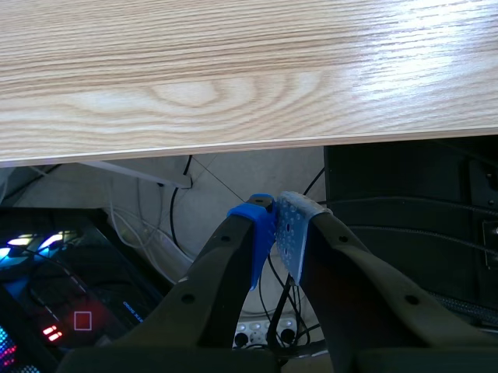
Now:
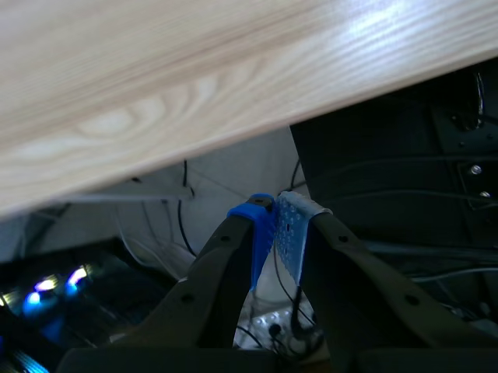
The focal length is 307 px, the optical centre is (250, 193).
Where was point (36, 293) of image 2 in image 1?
[8, 247]
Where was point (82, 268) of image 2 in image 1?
[60, 233]
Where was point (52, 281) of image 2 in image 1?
[27, 240]
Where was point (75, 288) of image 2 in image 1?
[47, 251]
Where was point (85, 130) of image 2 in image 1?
[157, 90]
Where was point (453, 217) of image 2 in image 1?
[465, 271]
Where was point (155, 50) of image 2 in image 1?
[258, 26]
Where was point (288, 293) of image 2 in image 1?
[265, 306]
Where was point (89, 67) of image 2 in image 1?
[179, 26]
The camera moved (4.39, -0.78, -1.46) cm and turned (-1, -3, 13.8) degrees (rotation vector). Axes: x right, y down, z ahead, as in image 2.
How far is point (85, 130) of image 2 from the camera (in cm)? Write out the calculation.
In image 1: (157, 90)
Lens distortion: small
With the camera's turn undone = (157, 90) rotated by (1, 3, -13.8) degrees = (152, 109)
Parallax in x = 152 - 85 = 67 px
Pixels from centre = 152 - 250 = -98 px
Depth = (focal length · move right - pixels from centre · move ahead) / parallax = (307 · 4.39 - (-98) · (-1.46)) / 67 = (1347.73 - 143.08) / 67 = 1204.65 / 67 = 18.0 cm
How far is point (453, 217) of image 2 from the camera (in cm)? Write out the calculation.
In image 1: (465, 271)
Lens distortion: small
With the camera's turn undone = (465, 271) rotated by (1, 3, -13.8) degrees = (502, 211)
Parallax in x = 502 - 453 = 49 px
Pixels from centre = 502 - 250 = 252 px
Depth = (focal length · move right - pixels from centre · move ahead) / parallax = (307 · 4.39 - 252 · (-1.46)) / 49 = (1347.73 - (-367.92)) / 49 = 1715.65 / 49 = 35.0 cm
